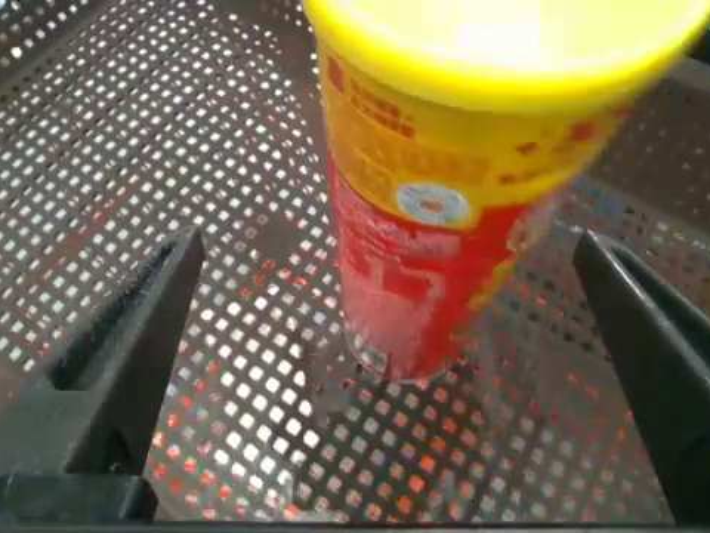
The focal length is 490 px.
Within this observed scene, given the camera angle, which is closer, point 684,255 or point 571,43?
point 571,43

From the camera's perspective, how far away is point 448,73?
0.09 m

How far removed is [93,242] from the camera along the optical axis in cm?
28.6

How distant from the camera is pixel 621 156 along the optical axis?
0.988 ft

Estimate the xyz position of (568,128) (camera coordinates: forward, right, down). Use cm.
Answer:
(9.4, 4.1, -2.7)

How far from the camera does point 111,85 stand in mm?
324

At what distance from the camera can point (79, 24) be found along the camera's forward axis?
347 mm

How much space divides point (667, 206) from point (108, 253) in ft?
1.12

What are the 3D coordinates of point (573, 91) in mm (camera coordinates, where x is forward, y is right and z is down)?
(83, 37, -30)

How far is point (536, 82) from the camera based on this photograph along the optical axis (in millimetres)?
82

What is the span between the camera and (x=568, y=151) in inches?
4.06

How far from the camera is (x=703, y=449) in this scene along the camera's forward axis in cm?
8.1

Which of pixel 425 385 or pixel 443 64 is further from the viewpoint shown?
pixel 425 385

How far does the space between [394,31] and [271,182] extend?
22.0cm

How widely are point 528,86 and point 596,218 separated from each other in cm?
25.1

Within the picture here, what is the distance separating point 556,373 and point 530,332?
26 millimetres

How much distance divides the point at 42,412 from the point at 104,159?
0.27 m

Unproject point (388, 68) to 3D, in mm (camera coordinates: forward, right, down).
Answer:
(90, 6, -37)

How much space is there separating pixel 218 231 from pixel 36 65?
0.584 feet

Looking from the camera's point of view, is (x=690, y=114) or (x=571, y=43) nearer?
(x=571, y=43)

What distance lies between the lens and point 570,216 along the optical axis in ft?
1.00
